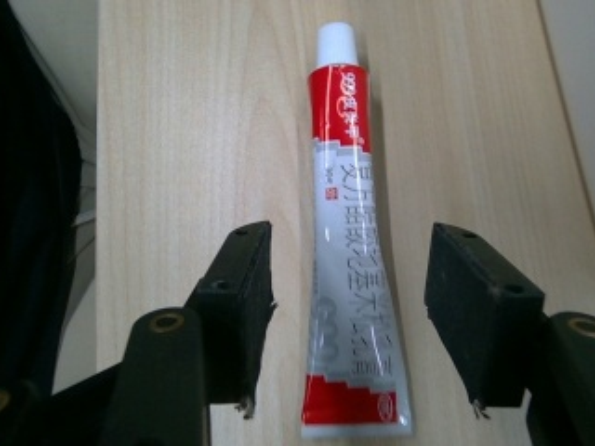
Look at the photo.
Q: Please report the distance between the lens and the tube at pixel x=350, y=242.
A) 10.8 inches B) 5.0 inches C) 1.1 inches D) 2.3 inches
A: B
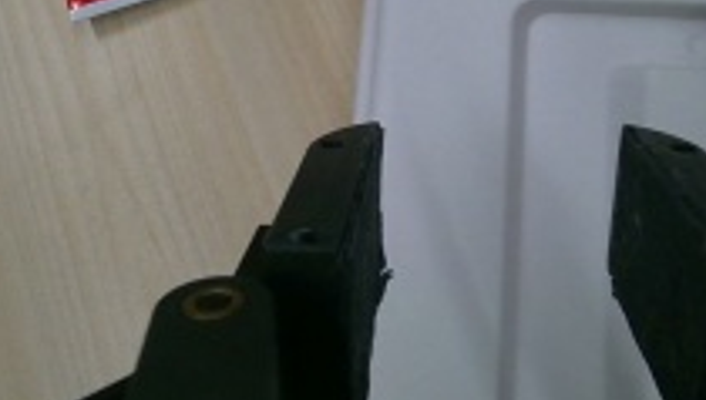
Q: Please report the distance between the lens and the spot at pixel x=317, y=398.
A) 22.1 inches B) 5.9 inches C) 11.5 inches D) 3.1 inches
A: D
